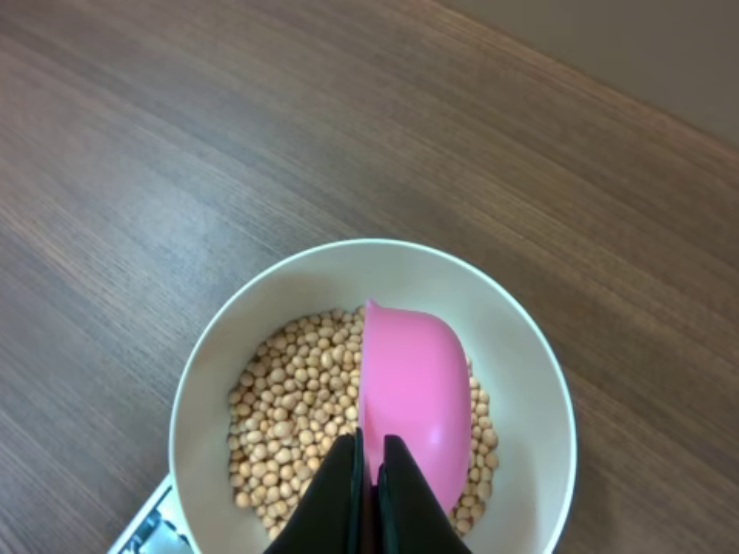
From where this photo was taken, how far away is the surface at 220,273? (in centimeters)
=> 34.6cm, roughly.
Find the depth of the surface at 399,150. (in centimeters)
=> The surface at 399,150 sits about 38.5cm away.
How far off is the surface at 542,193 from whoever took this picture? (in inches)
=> Somewhere near 14.5in.
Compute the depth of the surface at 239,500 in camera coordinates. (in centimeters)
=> Estimated at 23.1cm.
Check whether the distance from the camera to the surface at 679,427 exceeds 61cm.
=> nope
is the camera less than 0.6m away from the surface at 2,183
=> yep
